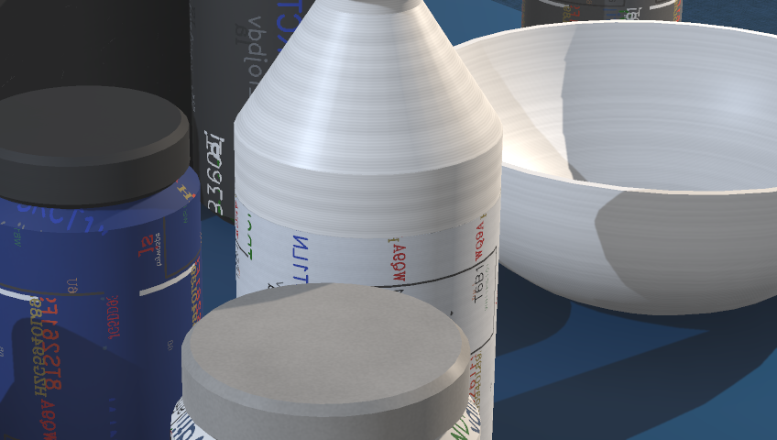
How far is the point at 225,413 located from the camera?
44.6 cm

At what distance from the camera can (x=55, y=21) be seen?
727mm

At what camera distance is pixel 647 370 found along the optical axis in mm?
664

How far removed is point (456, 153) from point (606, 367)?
17.7cm

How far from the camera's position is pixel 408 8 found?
511 mm

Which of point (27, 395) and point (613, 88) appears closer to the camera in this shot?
point (27, 395)

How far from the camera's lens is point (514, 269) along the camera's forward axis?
0.692 metres

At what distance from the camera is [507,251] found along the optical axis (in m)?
0.677

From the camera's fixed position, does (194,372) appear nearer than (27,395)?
Yes

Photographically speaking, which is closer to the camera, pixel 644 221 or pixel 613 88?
pixel 644 221

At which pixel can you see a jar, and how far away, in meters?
(95,263), 0.564 meters

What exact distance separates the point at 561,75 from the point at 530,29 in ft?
0.073

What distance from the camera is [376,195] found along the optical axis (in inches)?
19.82

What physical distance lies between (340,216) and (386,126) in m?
0.025

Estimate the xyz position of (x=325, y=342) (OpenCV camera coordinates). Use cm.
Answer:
(-1.4, 2.7, 46.6)

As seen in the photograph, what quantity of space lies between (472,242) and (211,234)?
0.253m

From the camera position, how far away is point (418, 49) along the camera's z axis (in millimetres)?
510

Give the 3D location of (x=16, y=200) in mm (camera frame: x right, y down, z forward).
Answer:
(-100, -5, 563)
